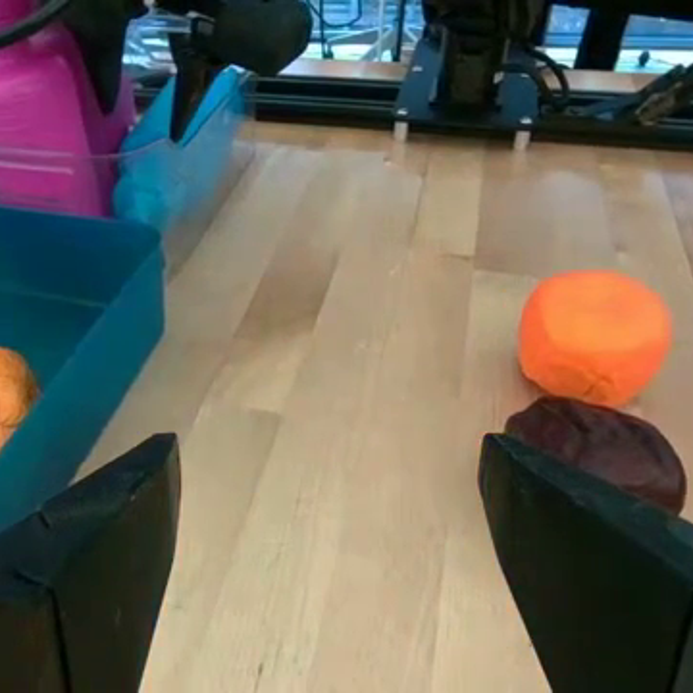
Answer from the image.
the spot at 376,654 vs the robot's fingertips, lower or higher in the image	Lower
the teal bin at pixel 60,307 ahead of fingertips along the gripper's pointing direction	31.2 centimeters
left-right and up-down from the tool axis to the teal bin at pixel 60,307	Left 15.1 centimeters, down 6.1 centimeters
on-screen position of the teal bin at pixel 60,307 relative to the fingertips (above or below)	Above
